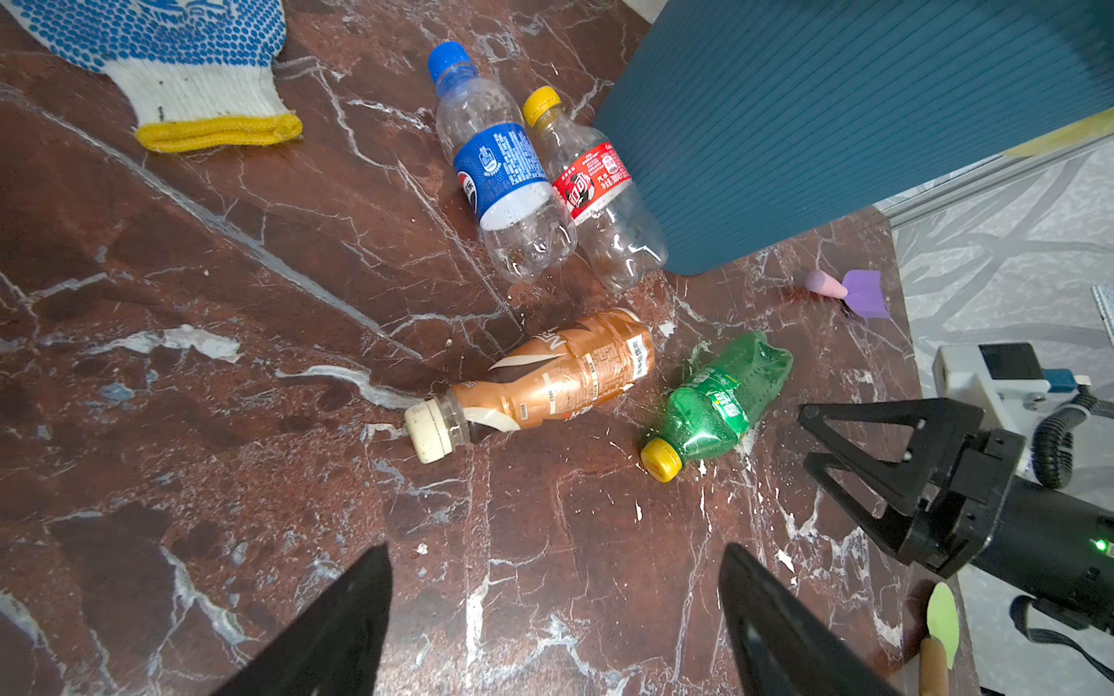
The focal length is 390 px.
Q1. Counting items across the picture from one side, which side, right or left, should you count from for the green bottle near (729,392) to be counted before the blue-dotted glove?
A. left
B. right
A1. B.

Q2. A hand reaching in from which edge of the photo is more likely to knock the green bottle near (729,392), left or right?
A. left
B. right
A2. B.

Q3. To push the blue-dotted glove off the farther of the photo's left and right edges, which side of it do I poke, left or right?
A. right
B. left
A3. B.

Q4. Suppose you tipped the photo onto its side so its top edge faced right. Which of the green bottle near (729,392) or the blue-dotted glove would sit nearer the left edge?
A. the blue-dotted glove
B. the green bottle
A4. B.

